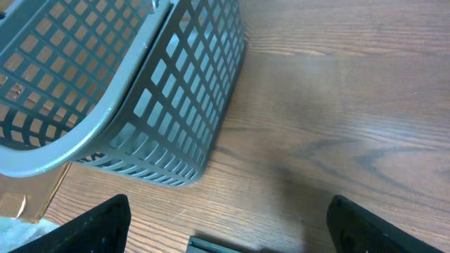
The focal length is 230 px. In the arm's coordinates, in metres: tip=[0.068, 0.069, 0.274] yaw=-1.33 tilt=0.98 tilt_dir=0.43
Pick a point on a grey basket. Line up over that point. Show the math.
Grey basket: pixel (114, 102)
Spot straight below the gripper: (278, 238)
Offset right in the picture ≈ -0.084 m
Offset up in the picture ≈ 0.075 m
Picture right, in the arm's axes = (cos(yaw), sin(yaw)) = (cos(-1.33), sin(-1.33)) = (0.238, -0.971)
Picture up, in the arm's axes = (-sin(yaw), cos(yaw)) = (0.971, 0.238)
Move = offset right * picture right + offset up * picture up = -0.084 * (0.238, -0.971) + 0.075 * (0.971, 0.238) = (0.053, 0.099) m
Goal = tip + move = (0.068, 0.069) + (0.053, 0.099) = (0.121, 0.168) m
Length of the move = sqrt(0.053^2 + 0.099^2) = 0.112 m
Lined up before the move (within 0.02 m)? 0.112 >= 0.02, so no
